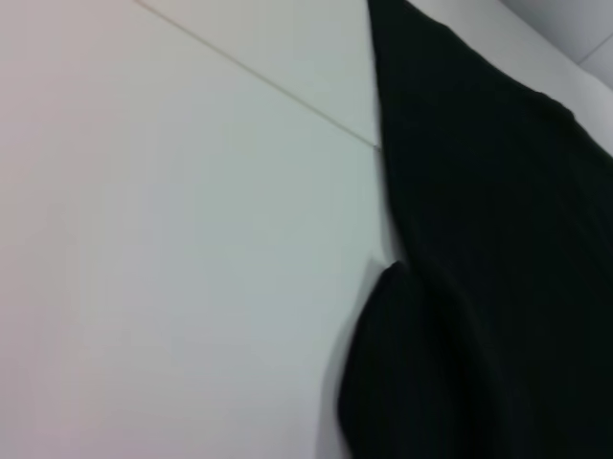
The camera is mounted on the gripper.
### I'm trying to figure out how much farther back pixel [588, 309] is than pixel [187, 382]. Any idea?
Around 22.2 cm deeper.

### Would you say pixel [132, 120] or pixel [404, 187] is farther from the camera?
Pixel [404, 187] is the farther one.

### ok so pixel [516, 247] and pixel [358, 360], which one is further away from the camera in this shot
Pixel [516, 247] is more distant.

